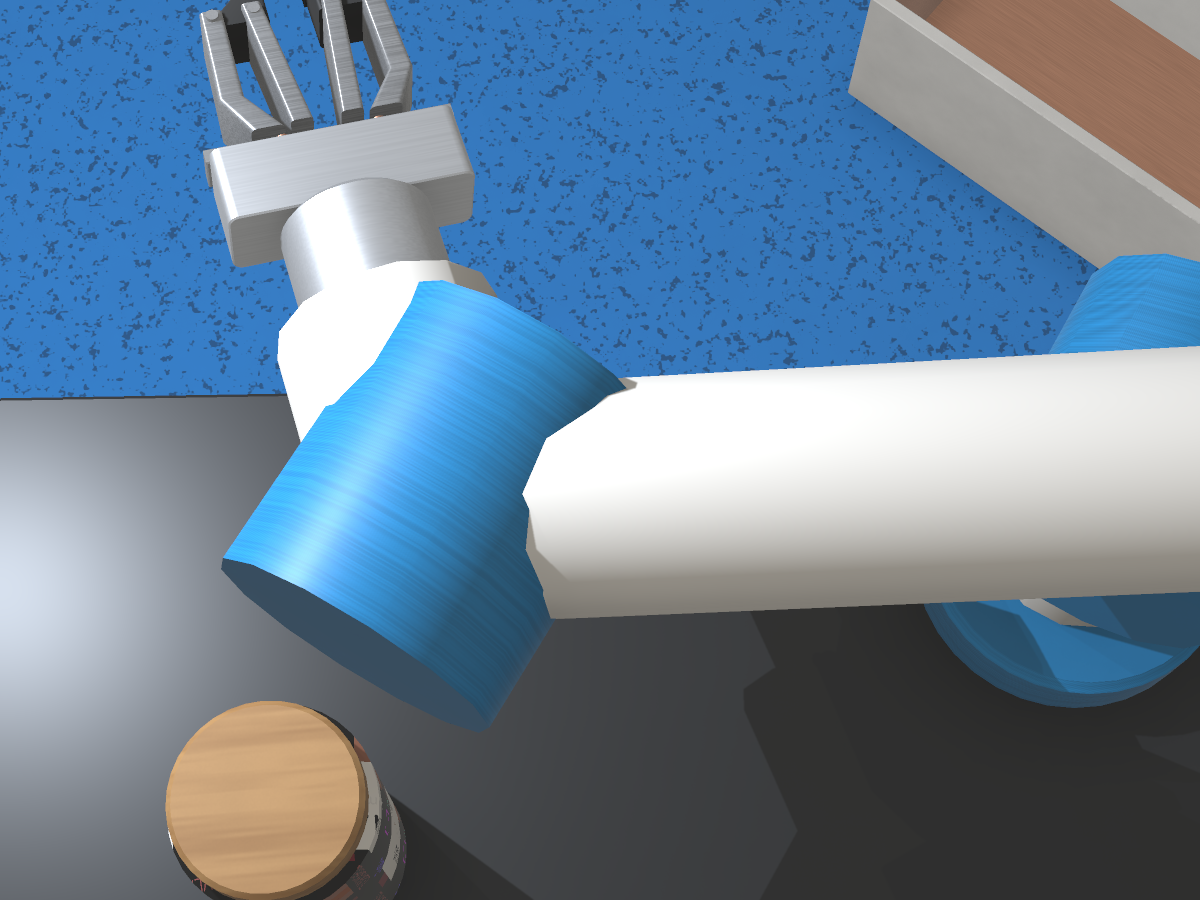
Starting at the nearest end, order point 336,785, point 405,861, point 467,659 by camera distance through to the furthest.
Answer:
point 467,659 → point 336,785 → point 405,861

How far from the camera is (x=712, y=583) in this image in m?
0.599

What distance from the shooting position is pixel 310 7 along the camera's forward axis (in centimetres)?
73.4

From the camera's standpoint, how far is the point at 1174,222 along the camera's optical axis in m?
1.595

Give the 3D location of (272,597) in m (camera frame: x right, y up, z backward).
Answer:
(-0.102, -0.046, -0.621)

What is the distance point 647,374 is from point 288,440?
84.5cm

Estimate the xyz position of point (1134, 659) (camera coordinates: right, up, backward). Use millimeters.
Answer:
(220, -86, -816)

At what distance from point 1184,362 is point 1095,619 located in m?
0.180

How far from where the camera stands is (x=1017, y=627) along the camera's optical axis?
820 millimetres

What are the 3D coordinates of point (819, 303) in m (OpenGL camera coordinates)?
(0.191, 0.128, -1.730)

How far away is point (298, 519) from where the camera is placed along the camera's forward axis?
0.590 m

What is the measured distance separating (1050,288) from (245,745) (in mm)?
1189

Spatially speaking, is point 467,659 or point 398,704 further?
point 398,704

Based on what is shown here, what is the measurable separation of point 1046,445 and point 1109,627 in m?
0.191

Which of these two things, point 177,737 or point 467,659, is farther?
point 177,737

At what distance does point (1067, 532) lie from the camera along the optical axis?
581 mm

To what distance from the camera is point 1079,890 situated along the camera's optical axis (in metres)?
0.819

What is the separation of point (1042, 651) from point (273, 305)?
1.042 metres

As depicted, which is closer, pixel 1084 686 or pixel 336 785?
pixel 336 785

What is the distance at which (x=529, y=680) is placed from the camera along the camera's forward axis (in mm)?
847

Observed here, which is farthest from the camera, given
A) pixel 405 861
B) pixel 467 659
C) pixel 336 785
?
pixel 405 861

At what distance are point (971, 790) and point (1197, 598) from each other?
184 millimetres

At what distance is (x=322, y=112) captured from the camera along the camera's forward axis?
178.9cm
